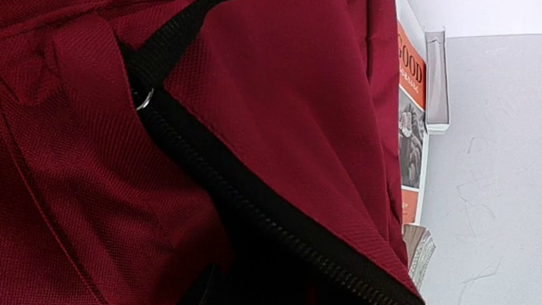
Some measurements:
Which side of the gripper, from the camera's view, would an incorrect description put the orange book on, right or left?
left
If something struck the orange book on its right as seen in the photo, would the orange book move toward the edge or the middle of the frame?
the middle
